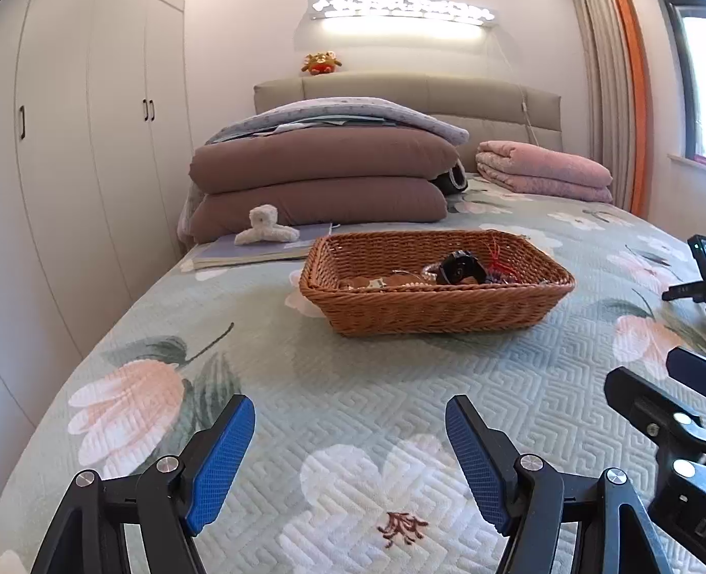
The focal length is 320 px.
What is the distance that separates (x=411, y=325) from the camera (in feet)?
1.000

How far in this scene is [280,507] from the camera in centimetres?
15.9

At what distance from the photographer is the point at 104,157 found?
970 mm

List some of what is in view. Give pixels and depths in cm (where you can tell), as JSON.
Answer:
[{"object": "grey blanket", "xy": [343, 112], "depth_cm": 70.9}, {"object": "black watch", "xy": [457, 266], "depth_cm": 35.2}, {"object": "flat bluish book", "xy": [250, 252], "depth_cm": 55.6}, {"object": "small plush toy", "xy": [320, 63], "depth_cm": 150.2}, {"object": "lit wall lamp", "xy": [399, 13]}, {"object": "padded headboard", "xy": [410, 99], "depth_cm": 152.6}]

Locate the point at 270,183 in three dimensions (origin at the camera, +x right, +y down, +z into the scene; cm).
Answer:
(-18.8, -23.9, 68.1)

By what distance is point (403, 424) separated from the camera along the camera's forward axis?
0.715 ft

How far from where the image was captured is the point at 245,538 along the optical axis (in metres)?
0.137

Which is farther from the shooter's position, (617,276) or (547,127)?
(547,127)

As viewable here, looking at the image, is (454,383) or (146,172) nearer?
(454,383)

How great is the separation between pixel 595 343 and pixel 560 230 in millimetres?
515

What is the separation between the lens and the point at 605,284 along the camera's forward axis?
397mm

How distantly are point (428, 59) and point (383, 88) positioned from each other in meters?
0.445

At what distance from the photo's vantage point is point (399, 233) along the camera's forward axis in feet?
1.412

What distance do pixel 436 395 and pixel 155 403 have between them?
0.842 feet

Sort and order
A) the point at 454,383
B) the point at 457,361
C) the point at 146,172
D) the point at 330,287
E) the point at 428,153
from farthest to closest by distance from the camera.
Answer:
1. the point at 146,172
2. the point at 428,153
3. the point at 330,287
4. the point at 457,361
5. the point at 454,383

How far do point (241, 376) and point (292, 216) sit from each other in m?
0.475

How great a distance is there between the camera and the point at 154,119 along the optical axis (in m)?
1.309

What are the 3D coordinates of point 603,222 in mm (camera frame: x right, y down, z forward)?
(845, -240, 810)
